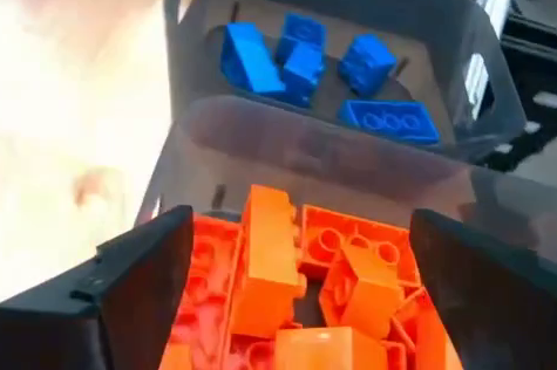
Camera-wise, the orange block @ <362, 290> or the small blue block @ <367, 62>, which is closer?

the orange block

Quick one: is the small blue block @ <367, 62> under 8 centimetres wide? Answer yes or no.

yes

